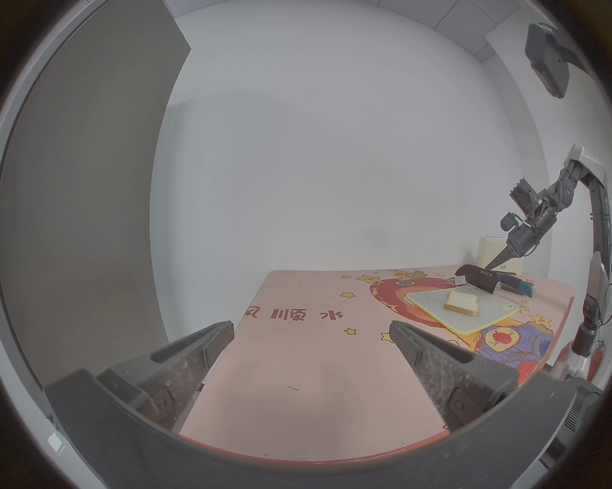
Compute the depth of the spot at x=326, y=277 in camera coordinates. Report lengths in inches.
21.9 in
please estimate depth for the spot at x=184, y=202
Report lengths in inches.
22.6 in
How far away from the viewer does the spot at x=427, y=157 sit? Report lengths in inches.
24.8 in
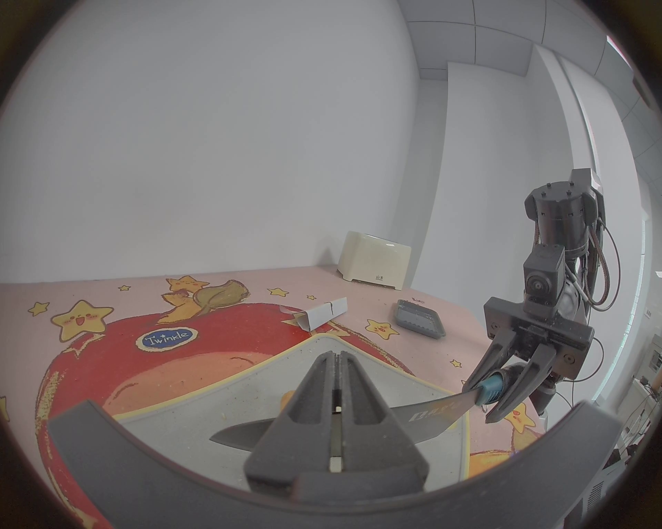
Compute the depth of the spot at x=278, y=109 in camera coordinates. Report lengths in inches.
13.2 in
please estimate depth for the spot at x=177, y=202
Report lengths in inches.
9.5 in
How far away from the viewer does the spot at x=393, y=280 sit? Report lengths in inches.
23.8 in
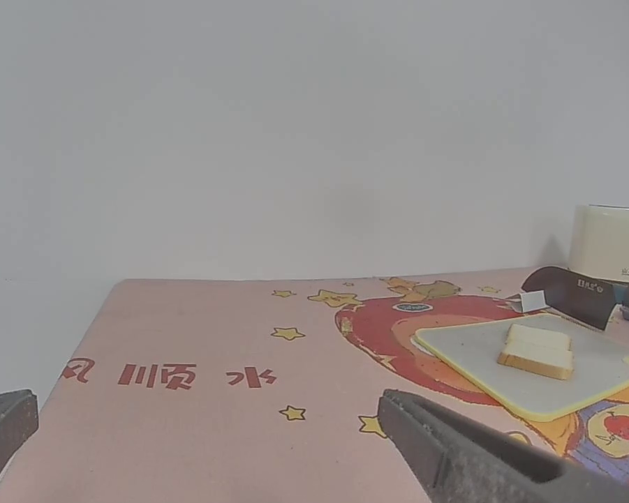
Compute the depth of the spot at x=232, y=428 in camera coordinates. Report lengths in inches.
9.6 in
please estimate depth for the spot at x=21, y=27
Report lengths in inches.
16.4 in
How far away from the viewer does the spot at x=157, y=156 sit? Report lengths in inches.
21.7 in
